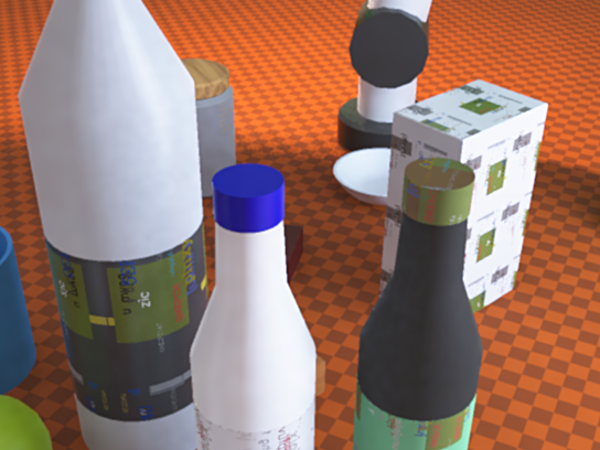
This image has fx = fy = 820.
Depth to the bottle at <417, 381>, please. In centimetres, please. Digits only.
37.0

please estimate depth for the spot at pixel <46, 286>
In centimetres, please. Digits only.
67.0

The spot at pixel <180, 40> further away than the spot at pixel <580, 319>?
yes

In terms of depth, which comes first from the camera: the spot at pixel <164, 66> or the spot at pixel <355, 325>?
spot at pixel <164, 66>

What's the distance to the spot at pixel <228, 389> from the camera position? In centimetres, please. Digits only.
36.4

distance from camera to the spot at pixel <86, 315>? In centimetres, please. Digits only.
44.7

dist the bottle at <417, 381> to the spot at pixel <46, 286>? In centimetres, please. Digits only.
39.8

